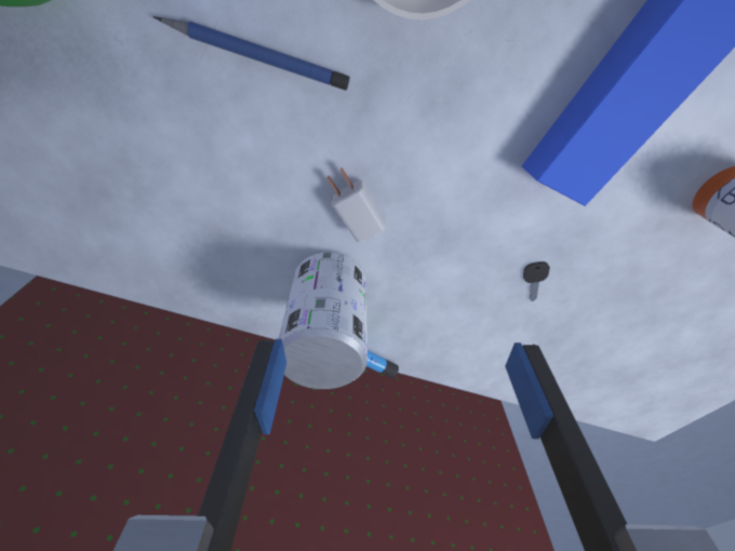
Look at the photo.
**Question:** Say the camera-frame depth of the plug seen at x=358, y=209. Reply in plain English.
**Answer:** Along the camera's viewing axis, the plug seen at x=358, y=209 is 28.6 cm out.

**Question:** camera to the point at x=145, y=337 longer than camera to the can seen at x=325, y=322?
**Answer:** yes

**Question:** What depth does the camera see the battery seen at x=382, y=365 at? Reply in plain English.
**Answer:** The distance from the camera to the battery seen at x=382, y=365 comes out to 42.4 cm.

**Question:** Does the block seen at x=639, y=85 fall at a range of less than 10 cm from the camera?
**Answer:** no

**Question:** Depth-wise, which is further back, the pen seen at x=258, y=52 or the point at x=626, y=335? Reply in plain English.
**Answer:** Between the pen seen at x=258, y=52 and the point at x=626, y=335, the greater distance from the camera belongs to the point at x=626, y=335.

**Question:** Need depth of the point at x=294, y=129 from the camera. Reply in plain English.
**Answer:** The camera sees the point at x=294, y=129 at a depth of 27.0 cm.

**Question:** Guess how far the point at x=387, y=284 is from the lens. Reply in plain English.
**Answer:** The point at x=387, y=284 sits 36.6 cm from the camera.

